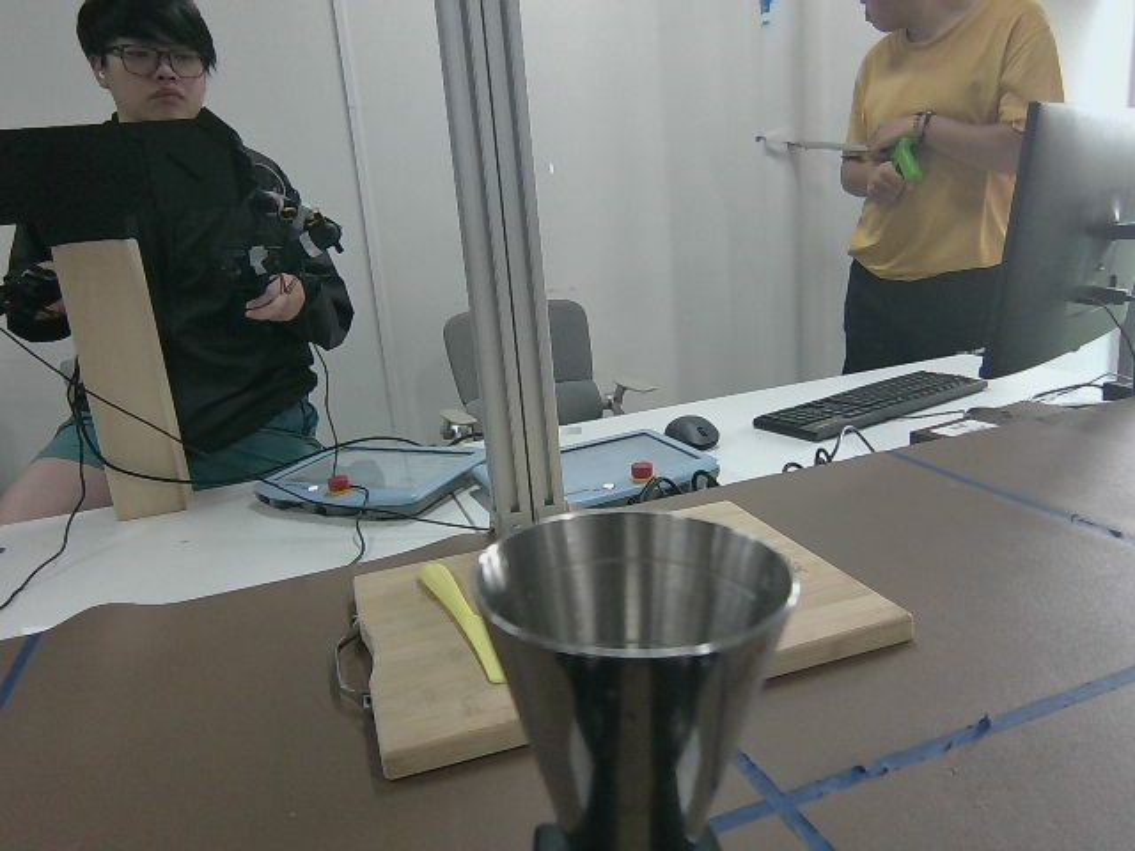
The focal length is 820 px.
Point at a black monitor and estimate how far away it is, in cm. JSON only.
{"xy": [1070, 243], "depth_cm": 102.8}
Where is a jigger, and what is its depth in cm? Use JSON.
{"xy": [628, 727], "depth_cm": 17.7}
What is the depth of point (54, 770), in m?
0.47
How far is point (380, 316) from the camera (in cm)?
252.6
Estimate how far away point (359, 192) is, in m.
2.43
